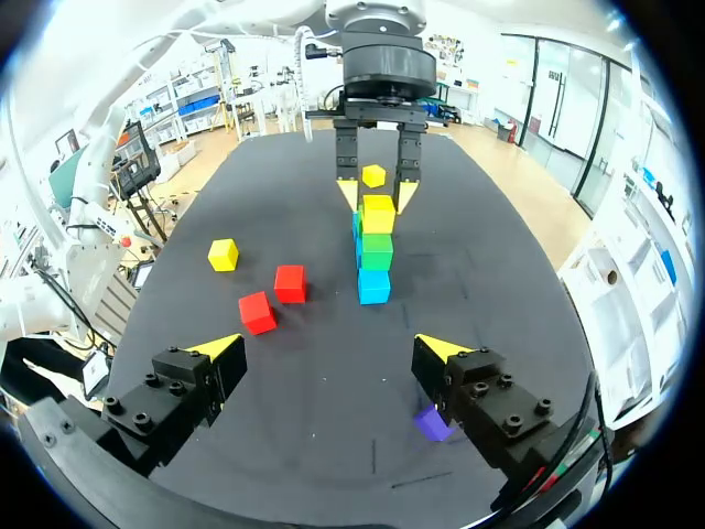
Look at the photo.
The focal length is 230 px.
> How far away does the blue cube at pixel (372, 281) sit from the point where this was shot (inches)? No need to be exact. Reply in plain English.
Its depth is about 9 inches.
> which of the yellow cube at pixel (224, 252) and the green cube at pixel (378, 248) does the camera see from farther away
Reply in plain English.
the yellow cube
> Tell me how wide the green cube at pixel (378, 248) is. Give it in inches. No need to be exact. Reply in plain English.
About 1 inch, judging by the image.
> Camera-to-red cube at pixel (290, 281) range (inches)? No need to be exact. Reply in plain English.
The depth is 10 inches.
